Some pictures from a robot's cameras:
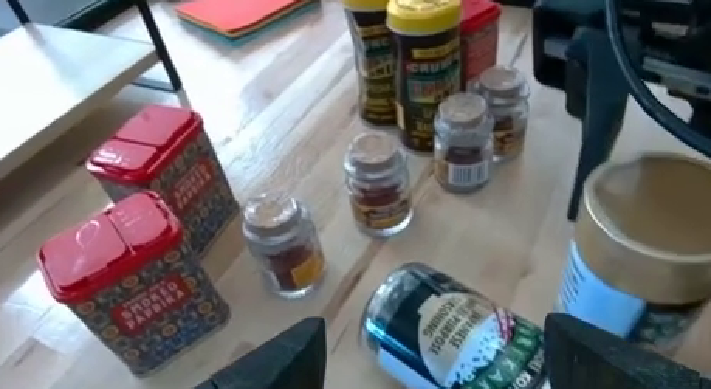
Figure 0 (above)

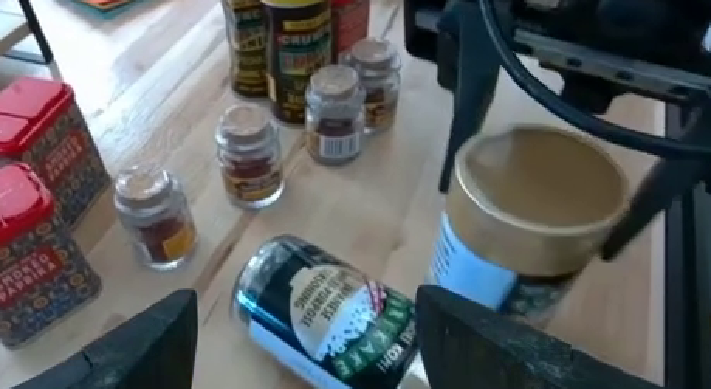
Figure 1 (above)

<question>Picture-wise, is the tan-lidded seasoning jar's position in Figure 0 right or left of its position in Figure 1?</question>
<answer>right</answer>
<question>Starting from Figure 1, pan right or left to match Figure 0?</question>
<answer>left</answer>
